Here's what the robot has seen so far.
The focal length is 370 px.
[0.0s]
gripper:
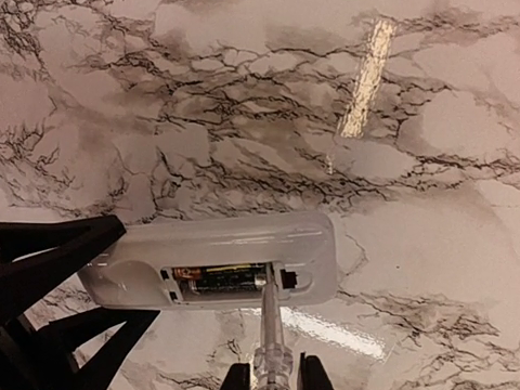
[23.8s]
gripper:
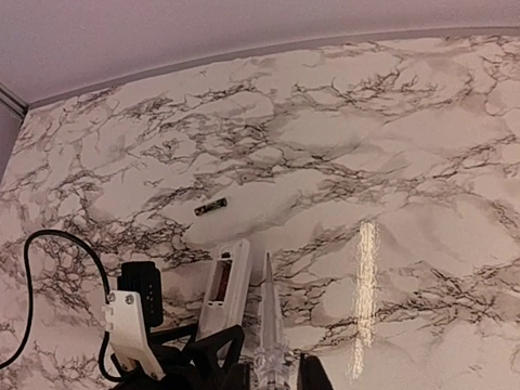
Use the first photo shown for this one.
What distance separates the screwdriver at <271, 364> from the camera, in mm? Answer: 99
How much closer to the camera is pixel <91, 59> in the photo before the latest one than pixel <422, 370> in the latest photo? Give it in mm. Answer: 48
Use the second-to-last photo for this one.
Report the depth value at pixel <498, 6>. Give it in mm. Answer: 201
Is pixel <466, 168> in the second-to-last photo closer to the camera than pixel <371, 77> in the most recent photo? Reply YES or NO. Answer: YES
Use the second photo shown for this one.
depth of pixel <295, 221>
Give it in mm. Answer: 435
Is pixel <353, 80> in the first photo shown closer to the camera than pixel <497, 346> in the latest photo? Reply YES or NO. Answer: YES
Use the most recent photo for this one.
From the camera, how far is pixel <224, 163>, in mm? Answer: 500
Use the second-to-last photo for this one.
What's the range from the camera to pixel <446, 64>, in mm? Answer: 217
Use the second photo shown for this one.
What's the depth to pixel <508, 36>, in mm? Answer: 434
